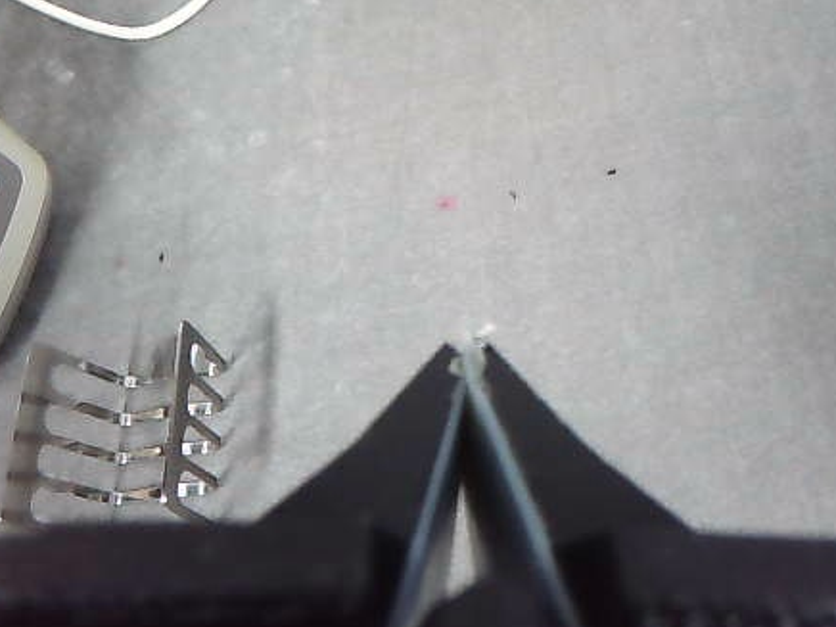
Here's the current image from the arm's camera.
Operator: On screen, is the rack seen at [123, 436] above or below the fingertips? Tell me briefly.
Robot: In the frame, the rack seen at [123, 436] is below the fingertips.
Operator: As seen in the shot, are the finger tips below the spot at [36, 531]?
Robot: No.
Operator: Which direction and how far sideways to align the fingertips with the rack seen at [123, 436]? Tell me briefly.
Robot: Just about 0.175 meters to the left.
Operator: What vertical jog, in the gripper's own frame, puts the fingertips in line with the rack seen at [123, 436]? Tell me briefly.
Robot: Go 0.193 meters down.
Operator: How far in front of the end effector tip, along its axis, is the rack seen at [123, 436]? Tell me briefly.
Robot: Close to 0.239 meters.
